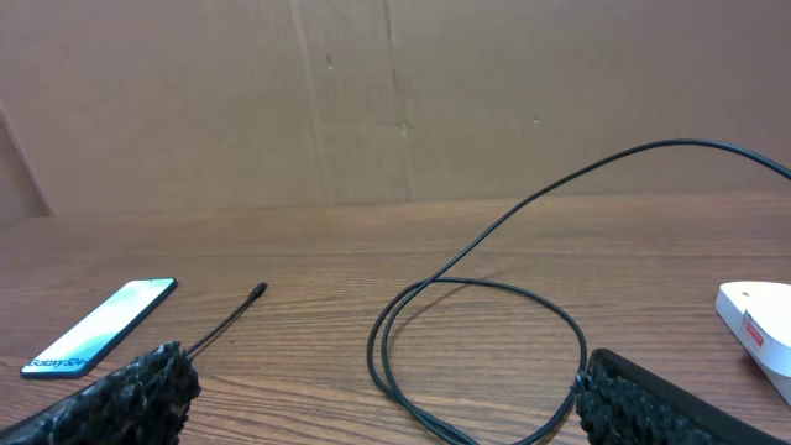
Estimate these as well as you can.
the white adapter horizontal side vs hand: right
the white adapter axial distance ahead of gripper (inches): 6.4
